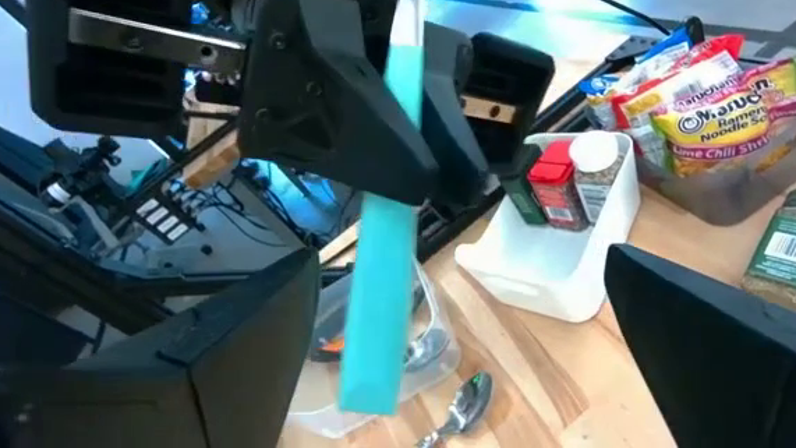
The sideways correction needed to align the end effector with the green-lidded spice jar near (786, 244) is 26.9 cm to the right.
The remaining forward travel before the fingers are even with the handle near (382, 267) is 1.9 cm.
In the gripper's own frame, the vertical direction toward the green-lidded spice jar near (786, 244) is down.
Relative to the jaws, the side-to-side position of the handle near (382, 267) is 2.4 cm to the left.
